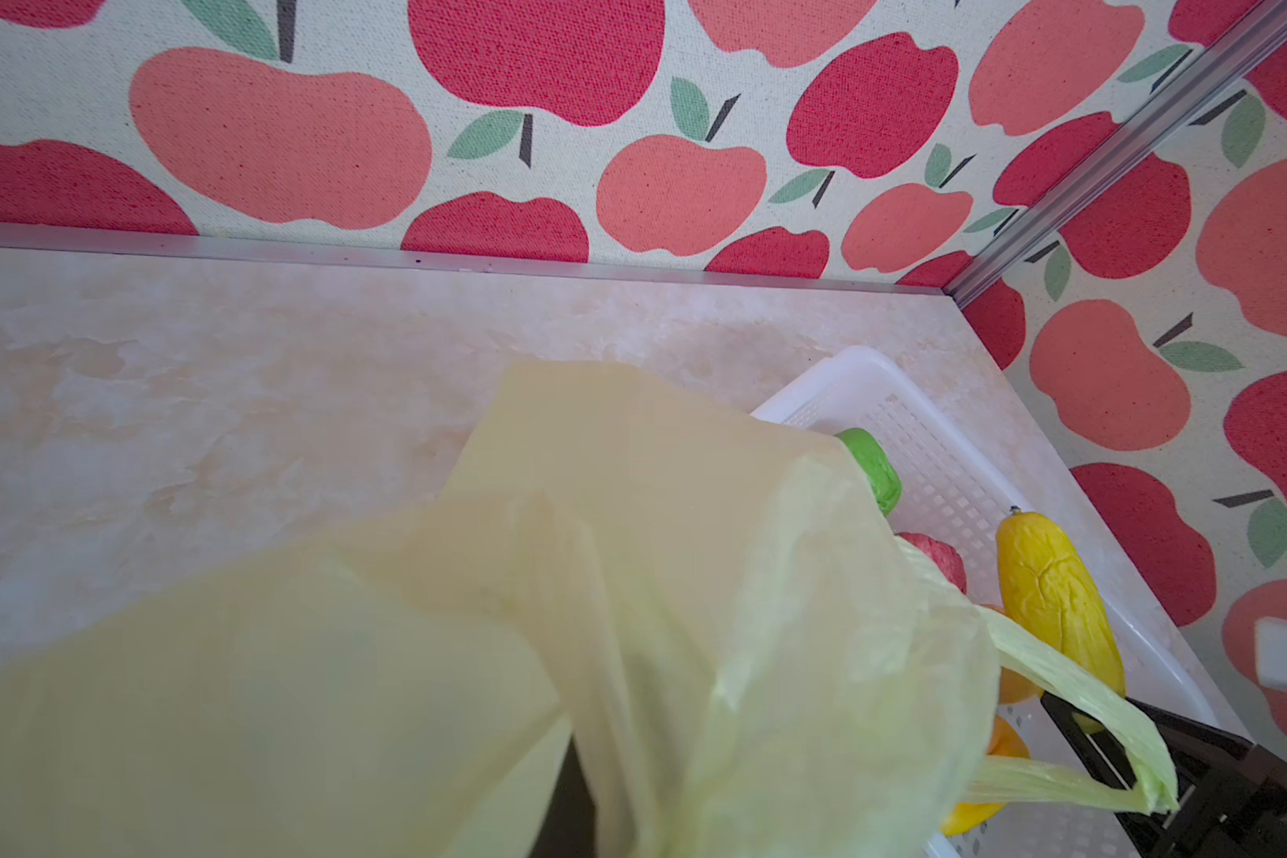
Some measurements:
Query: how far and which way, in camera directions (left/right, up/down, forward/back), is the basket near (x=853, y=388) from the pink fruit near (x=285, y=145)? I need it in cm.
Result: Right 44.4 cm, then down 16.9 cm, then forward 5.3 cm.
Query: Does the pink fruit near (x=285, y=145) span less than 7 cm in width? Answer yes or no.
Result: No.
